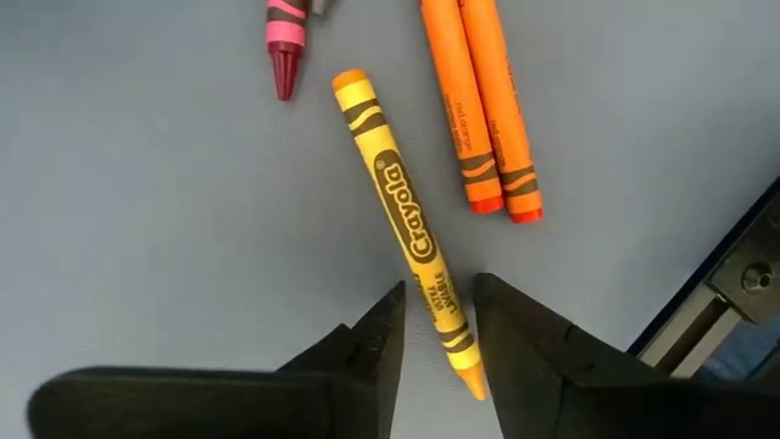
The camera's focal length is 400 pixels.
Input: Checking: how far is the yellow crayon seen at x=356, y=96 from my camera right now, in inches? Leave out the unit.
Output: 3.4
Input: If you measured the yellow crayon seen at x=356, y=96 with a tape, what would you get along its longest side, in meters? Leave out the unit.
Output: 0.090
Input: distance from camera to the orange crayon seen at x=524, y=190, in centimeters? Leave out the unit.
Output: 9.4
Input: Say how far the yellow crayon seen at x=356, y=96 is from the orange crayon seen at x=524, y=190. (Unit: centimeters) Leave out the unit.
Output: 4.5
